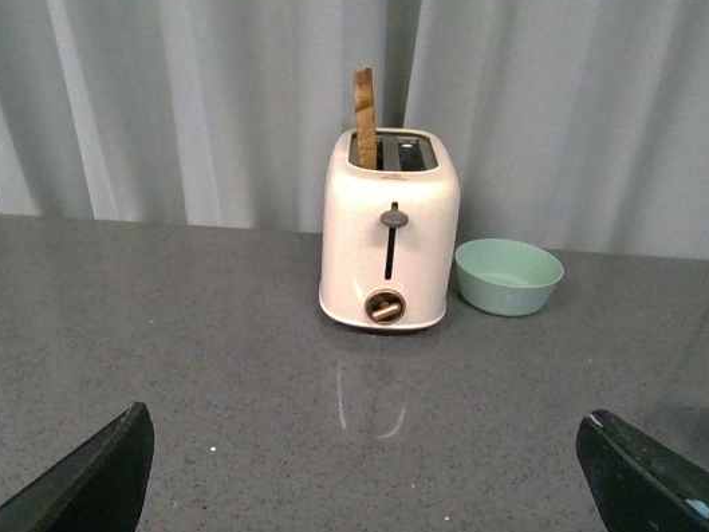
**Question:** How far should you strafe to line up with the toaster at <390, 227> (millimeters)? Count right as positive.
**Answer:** 60

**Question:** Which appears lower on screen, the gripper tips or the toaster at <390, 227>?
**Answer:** the gripper tips

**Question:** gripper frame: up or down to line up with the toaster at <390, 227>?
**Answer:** down

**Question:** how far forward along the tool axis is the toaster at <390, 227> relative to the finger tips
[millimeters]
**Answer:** 369

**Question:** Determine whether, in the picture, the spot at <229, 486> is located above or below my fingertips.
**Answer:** below

